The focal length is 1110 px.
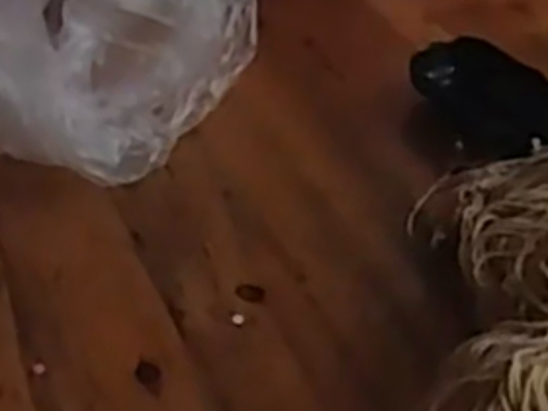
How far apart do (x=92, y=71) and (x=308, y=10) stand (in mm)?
157

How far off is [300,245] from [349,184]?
0.050 meters

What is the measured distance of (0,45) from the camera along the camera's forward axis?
543 mm

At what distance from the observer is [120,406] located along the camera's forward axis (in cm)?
47.1

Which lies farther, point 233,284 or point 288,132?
point 288,132

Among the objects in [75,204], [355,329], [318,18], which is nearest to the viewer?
[355,329]

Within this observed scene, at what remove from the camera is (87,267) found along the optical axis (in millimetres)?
528

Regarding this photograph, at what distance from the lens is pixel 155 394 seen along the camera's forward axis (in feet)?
1.562

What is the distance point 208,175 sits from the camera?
0.580 meters

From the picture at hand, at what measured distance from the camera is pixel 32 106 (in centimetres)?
53.9

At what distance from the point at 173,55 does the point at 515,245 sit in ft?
0.748

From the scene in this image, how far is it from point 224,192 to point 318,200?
0.048 meters

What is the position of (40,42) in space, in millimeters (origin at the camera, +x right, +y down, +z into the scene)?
(-122, -85, 573)

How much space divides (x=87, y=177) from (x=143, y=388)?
0.130 metres

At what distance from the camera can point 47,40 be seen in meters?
0.576

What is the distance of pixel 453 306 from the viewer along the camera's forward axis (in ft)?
1.667

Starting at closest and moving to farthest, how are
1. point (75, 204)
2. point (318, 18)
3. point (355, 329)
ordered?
point (355, 329) < point (75, 204) < point (318, 18)

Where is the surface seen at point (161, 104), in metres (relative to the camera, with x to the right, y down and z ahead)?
(-0.061, -0.055, 0.600)

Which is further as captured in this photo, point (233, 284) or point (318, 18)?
point (318, 18)

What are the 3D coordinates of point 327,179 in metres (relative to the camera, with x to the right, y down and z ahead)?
(0.028, -0.014, 0.578)

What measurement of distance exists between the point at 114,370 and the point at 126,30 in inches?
7.61

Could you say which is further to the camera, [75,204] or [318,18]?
[318,18]

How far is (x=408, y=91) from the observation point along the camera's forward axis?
24.57 inches
